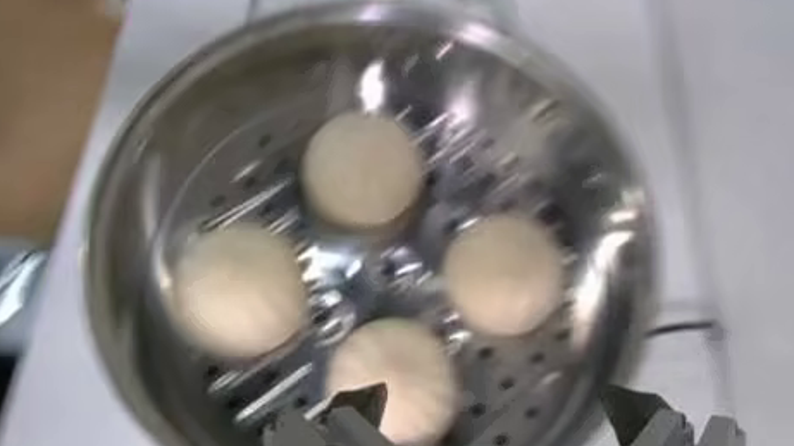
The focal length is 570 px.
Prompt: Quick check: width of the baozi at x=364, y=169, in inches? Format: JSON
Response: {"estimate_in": 3.1}

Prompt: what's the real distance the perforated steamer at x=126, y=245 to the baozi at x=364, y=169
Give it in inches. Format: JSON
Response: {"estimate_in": 5.4}

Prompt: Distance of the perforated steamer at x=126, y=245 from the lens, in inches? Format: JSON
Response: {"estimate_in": 12.1}

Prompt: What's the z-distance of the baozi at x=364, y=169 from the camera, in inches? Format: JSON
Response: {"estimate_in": 14.0}

